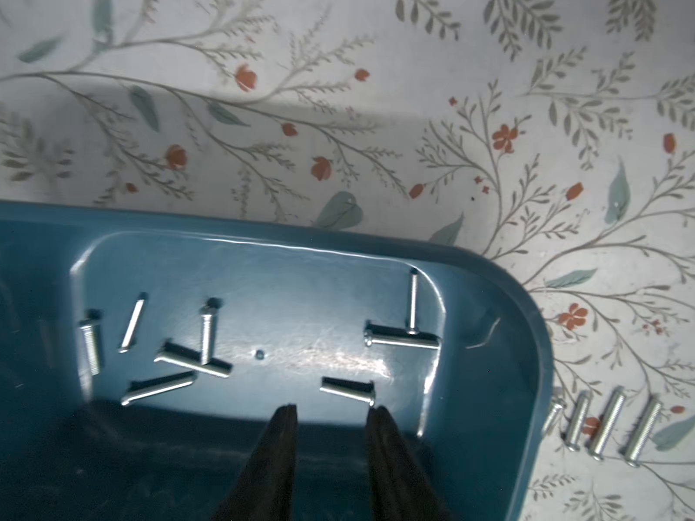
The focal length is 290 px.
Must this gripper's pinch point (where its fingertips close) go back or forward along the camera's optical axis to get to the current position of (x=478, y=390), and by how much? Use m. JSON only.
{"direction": "forward", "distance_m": 0.053}

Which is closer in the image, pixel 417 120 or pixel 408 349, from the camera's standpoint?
pixel 417 120

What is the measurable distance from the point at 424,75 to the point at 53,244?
8.31 inches

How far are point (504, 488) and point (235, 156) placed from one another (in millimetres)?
193

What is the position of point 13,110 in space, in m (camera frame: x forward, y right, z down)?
(0.146, -0.178, -0.075)

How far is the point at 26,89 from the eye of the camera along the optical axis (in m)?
0.144

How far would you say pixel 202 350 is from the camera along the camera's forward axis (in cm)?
17.4

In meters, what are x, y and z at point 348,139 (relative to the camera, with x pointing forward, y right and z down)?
(0.157, 0.000, -0.061)

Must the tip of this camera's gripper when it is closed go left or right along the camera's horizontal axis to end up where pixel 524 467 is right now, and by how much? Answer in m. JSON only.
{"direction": "right", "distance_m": 0.074}

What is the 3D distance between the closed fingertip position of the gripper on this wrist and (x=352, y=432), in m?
0.110

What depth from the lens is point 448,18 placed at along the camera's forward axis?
147mm

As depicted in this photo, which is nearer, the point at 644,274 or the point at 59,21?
the point at 59,21

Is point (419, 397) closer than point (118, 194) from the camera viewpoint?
No

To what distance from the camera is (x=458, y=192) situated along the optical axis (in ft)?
0.540

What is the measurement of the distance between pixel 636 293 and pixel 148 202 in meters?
0.286

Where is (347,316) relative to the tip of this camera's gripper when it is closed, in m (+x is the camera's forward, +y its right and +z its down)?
(0.077, 0.003, -0.018)

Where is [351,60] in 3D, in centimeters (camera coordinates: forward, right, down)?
(14.9, 0.2, -9.6)

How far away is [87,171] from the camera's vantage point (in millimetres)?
154

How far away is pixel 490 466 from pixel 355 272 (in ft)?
0.346

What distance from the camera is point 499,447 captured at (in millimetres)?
132

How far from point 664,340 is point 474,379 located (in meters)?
0.131

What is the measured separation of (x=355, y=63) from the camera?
0.489 ft

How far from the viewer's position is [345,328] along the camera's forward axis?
175 mm

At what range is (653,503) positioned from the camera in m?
0.212

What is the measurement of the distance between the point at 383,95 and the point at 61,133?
0.174 m
